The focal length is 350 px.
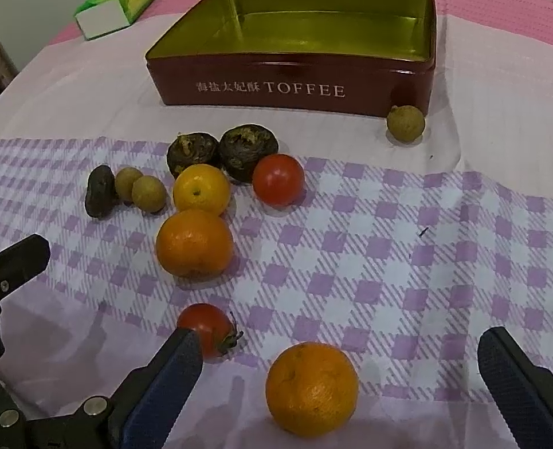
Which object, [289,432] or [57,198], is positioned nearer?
[289,432]

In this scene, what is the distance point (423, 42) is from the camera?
28.1 cm

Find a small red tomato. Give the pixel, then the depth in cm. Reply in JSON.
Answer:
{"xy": [208, 327], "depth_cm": 16.6}

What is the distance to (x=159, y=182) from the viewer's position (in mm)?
229

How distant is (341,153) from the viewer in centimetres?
23.4

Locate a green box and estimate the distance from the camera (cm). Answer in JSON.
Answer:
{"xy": [117, 1], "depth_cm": 41.6}

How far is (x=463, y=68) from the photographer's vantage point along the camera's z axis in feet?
0.860

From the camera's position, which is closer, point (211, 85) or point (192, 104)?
point (211, 85)

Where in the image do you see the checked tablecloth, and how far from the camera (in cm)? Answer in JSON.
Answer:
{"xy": [514, 243], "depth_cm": 17.3}

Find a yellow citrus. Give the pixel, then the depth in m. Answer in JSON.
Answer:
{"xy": [201, 190], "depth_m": 0.197}

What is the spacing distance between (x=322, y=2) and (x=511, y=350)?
38.9 cm

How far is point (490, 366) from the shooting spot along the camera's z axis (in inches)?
3.51

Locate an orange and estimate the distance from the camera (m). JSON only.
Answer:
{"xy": [312, 388], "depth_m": 0.131}

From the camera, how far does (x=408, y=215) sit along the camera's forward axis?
0.199 metres

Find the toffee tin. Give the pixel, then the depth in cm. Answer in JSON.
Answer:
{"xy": [295, 42], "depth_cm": 32.0}

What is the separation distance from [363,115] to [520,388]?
0.722 feet

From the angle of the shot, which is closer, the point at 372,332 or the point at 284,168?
the point at 372,332

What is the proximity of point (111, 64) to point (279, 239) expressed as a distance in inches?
14.01

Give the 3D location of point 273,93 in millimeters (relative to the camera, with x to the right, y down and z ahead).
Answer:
(-5, -99, 257)

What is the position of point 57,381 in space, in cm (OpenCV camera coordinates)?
(-15.3, 10.1, 18.8)

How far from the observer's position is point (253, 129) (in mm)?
226

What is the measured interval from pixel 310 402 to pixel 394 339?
0.060 meters

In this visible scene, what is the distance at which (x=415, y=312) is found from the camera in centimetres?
16.8
